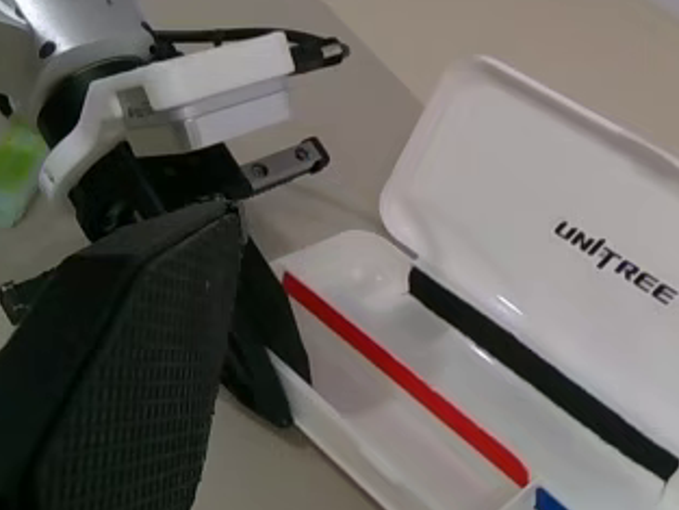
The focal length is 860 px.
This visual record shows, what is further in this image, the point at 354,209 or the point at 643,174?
the point at 354,209

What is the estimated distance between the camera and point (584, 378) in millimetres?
305

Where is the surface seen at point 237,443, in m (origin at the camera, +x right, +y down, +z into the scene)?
(-0.035, 0.067, 0.321)

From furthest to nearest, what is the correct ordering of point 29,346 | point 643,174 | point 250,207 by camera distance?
point 250,207 → point 643,174 → point 29,346

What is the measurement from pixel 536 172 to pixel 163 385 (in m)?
0.252

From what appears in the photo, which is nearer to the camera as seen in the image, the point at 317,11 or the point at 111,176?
the point at 111,176

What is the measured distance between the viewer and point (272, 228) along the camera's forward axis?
1.393 ft

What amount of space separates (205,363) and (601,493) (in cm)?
24.9

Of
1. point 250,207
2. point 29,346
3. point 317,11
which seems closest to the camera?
point 29,346

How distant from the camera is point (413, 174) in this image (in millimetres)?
348

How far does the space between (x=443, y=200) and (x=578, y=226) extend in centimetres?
5.8

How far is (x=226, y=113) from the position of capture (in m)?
0.285

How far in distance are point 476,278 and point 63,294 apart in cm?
26.6

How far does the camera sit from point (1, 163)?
38.4cm

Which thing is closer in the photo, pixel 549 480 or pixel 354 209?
pixel 549 480

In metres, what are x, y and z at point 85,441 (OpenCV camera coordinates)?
(-0.018, 0.014, 0.068)

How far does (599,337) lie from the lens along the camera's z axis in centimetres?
30.3

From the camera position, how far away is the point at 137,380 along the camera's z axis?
0.249 feet

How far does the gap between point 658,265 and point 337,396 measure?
130mm

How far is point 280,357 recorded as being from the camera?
0.309 m

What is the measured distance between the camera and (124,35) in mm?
313

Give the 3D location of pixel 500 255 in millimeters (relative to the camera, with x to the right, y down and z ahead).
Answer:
(62, 0, 326)
